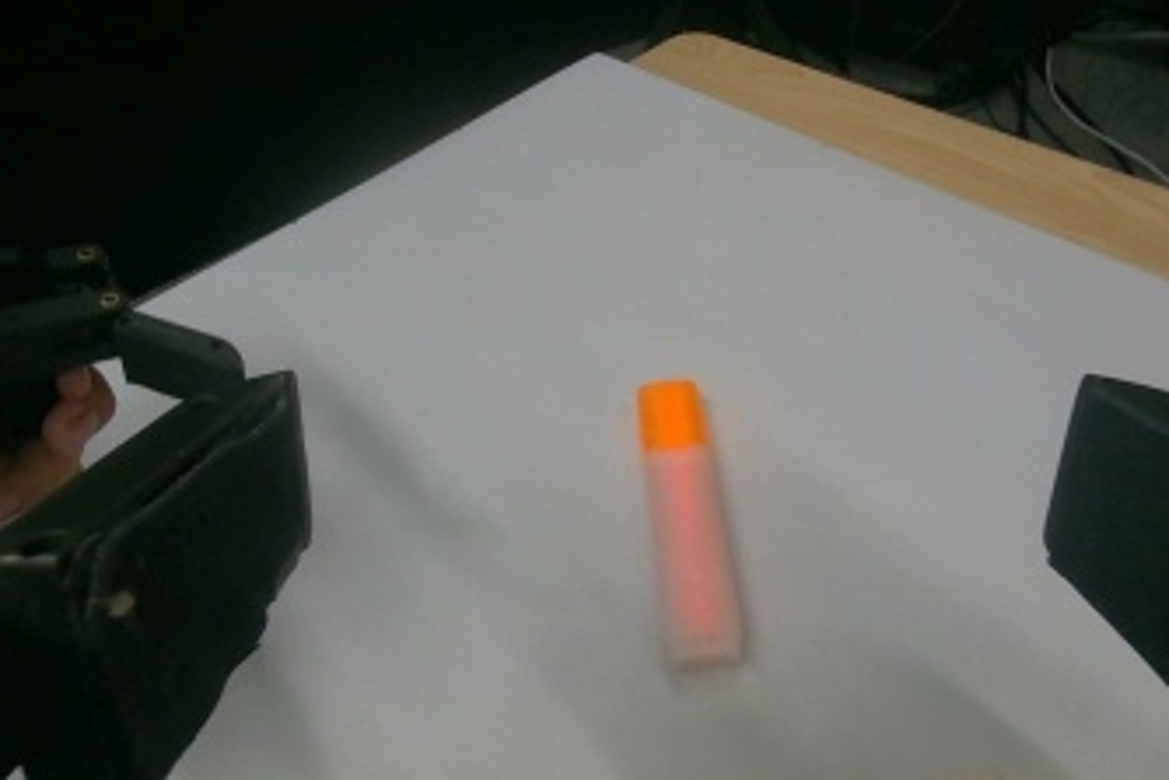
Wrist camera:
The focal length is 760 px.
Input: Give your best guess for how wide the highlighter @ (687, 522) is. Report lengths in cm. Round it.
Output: About 3 centimeters.
